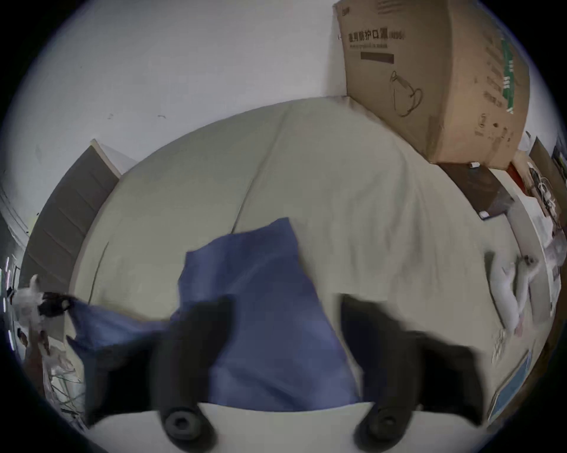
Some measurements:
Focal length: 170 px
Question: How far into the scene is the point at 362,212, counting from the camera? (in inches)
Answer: It's roughly 8.1 in from the lens.

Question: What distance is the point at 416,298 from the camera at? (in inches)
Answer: Looks like 5.2 in.

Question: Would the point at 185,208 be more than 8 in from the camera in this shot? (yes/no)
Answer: Yes

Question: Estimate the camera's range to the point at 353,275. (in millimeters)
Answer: I'd estimate 164 mm.

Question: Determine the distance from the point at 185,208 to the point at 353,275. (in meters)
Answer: About 0.307 m apart.

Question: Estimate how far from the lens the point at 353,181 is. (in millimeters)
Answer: About 243 mm.

